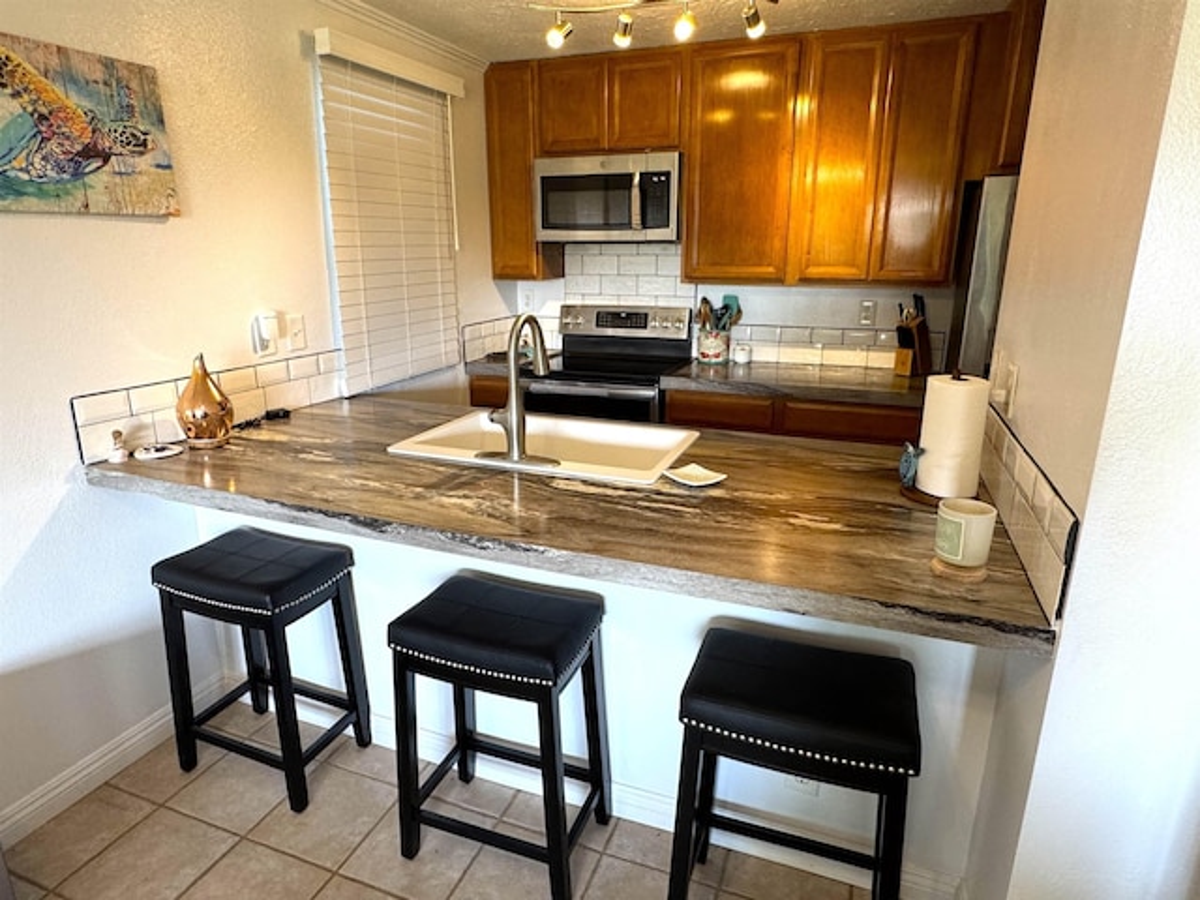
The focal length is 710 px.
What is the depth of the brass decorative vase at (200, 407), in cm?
199.9
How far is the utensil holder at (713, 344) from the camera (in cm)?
346.7
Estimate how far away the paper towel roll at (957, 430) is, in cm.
148.8
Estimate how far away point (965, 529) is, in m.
1.212
